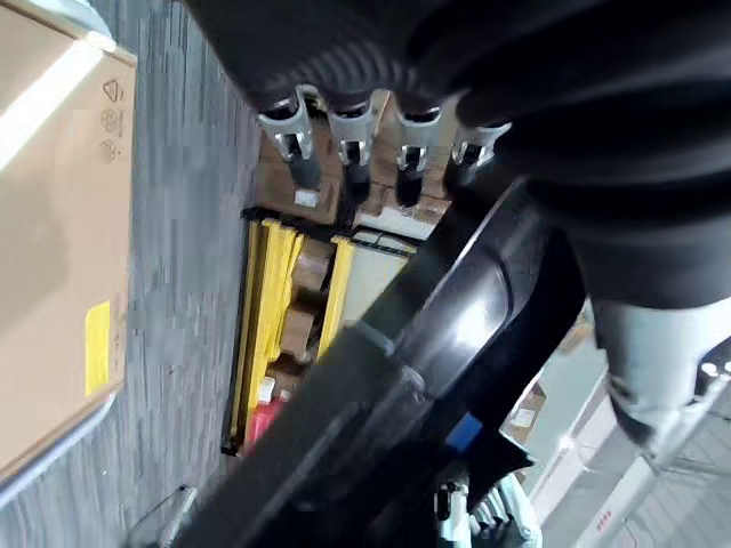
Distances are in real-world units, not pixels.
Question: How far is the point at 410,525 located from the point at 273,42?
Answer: Looks like 257 mm.

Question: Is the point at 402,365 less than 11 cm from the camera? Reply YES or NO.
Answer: NO.

